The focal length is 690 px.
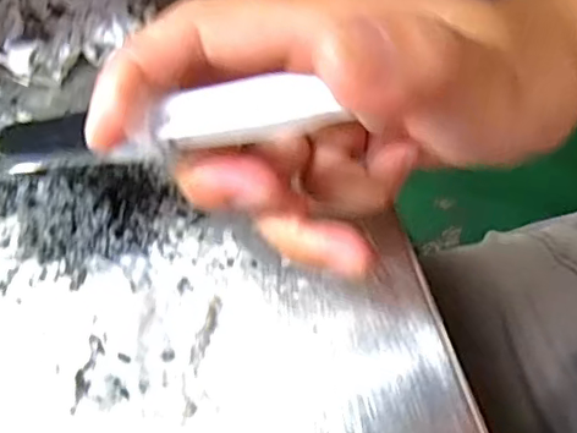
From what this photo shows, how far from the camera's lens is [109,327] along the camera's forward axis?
0.238m

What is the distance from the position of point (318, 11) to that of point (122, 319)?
0.129 m

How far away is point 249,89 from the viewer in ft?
0.535

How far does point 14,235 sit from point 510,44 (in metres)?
0.192

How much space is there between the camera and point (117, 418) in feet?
0.776

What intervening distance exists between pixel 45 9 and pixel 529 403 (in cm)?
32.8

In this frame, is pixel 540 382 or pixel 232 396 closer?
pixel 232 396

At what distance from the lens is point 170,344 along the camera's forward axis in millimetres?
242

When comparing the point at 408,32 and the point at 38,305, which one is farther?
the point at 38,305

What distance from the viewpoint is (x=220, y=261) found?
26.2 centimetres

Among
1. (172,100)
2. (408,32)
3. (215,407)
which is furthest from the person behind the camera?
(215,407)

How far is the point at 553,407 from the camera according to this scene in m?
0.395

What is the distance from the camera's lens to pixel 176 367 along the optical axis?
0.241m

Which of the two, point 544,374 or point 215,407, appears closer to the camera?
point 215,407

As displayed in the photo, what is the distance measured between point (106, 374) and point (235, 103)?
119mm

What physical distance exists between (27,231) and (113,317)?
2.09 inches

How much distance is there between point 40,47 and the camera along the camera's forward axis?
0.916 feet

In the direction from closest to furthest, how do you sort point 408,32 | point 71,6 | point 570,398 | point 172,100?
point 408,32 < point 172,100 < point 71,6 < point 570,398

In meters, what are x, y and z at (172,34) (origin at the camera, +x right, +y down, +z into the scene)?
(-0.029, -0.046, 0.171)

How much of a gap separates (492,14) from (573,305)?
0.938 ft

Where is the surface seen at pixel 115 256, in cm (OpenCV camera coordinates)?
(-6.4, 1.5, 25.8)

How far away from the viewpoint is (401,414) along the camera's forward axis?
0.806 feet

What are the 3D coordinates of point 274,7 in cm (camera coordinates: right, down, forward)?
(-0.4, -5.2, 17.0)
